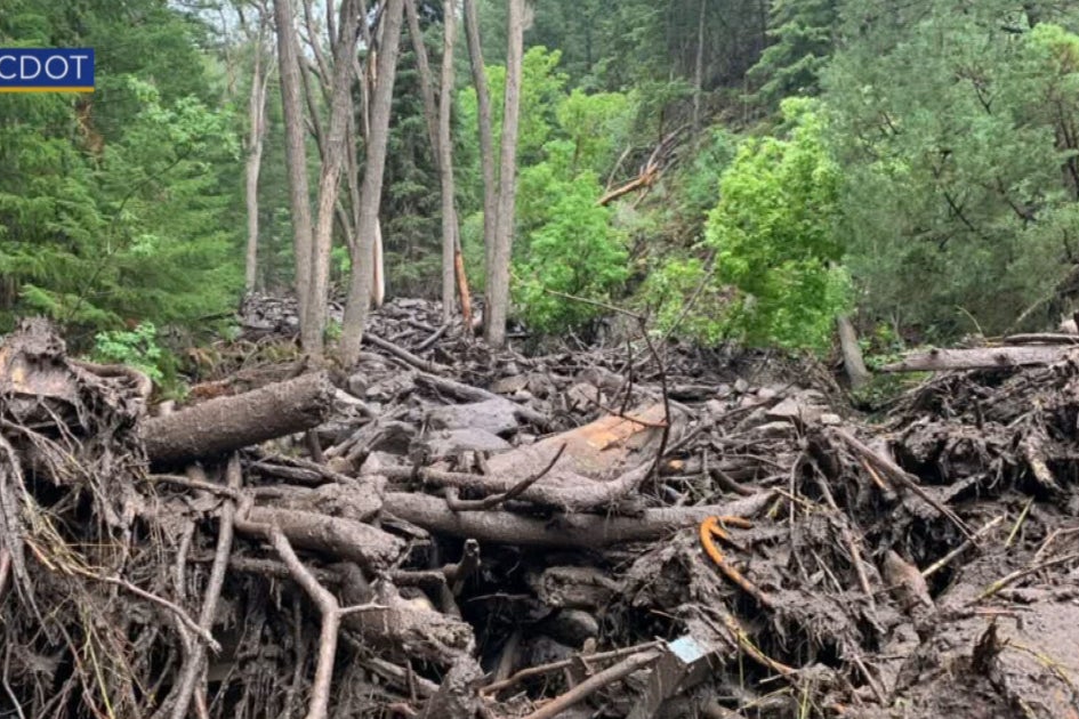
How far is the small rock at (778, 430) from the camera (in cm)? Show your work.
Edge pixels: (753, 439), (797, 430)
True span: about 31.2 cm
Span in the image = sqrt((797 - 753)^2 + (439 - 430)^2) = 45 px
Focal length: about 870 px
Depth = focal length * true span / span in the image = 870 * 31.2 / 45 = 603.2 cm
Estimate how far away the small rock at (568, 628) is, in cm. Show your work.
Edge pixels: (544, 628), (598, 628)
True span: about 26.7 cm
Span in the image = 598 - 544 = 54 px
Depth = focal length * true span / span in the image = 870 * 26.7 / 54 = 430.2 cm
